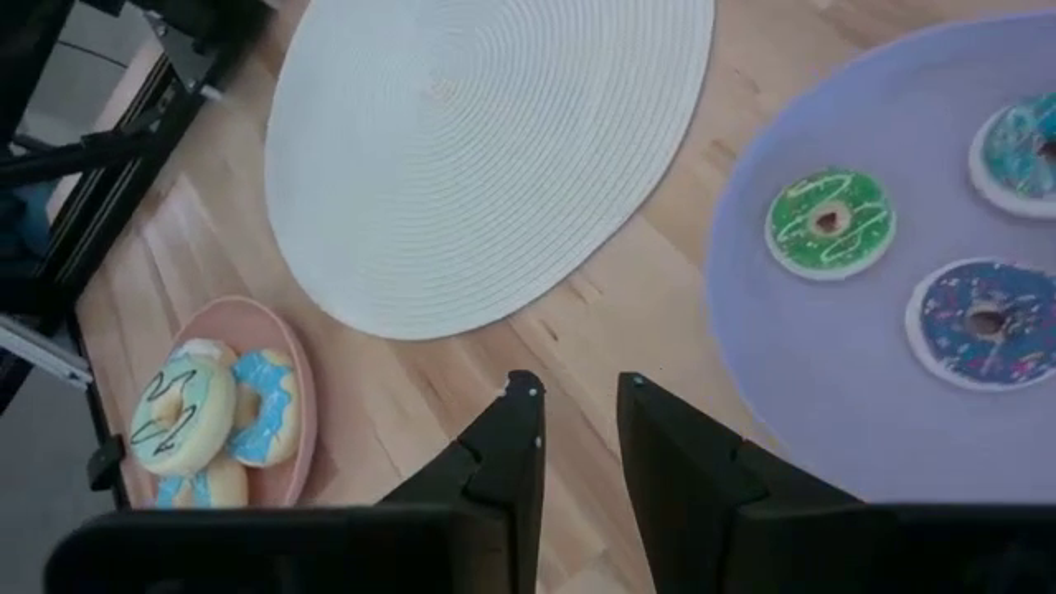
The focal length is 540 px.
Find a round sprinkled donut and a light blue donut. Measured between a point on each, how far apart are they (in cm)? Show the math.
Round sprinkled donut: at (1013, 146), depth ≈ 20.5 cm
Light blue donut: at (258, 372), depth ≈ 37.3 cm
Offset in the image plane ≈ 39.2 cm
Depth offset = 37.3 − 20.5 = 16.8 cm
Total distance = √(offset in the image plane² + depth offset²) = √(39.2² + 16.8²) = 42.6 cm
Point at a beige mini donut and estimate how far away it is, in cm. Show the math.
Location: (266, 436)
Edges: (262, 466), (270, 349)
Apparent size = √((270 − 262)² + (466 − 349)²) = 117 px
Real size ≈ 8.0 cm
Distance = focal length × real size ÷ apparent size = 540 × 8.0 ÷ 117 = 36.9 cm
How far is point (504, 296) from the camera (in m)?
0.323
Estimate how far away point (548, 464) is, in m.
0.294
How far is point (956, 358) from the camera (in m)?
0.201
